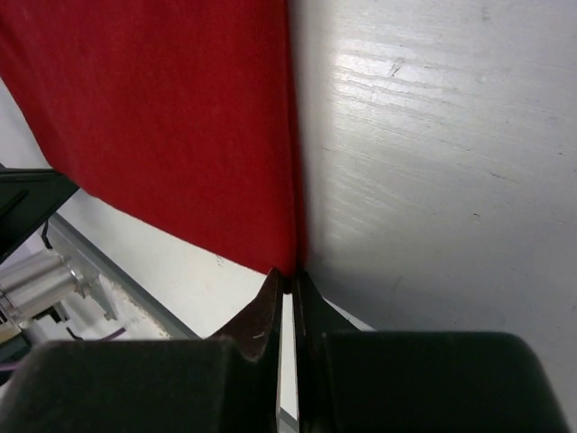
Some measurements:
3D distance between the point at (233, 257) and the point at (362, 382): 5.6 inches
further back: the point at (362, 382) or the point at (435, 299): the point at (435, 299)
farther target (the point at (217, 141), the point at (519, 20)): the point at (217, 141)
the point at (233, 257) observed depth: 6.8 inches
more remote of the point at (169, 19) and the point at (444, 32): the point at (169, 19)
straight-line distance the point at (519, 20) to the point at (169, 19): 4.0 inches
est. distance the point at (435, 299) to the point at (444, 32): 3.0 inches
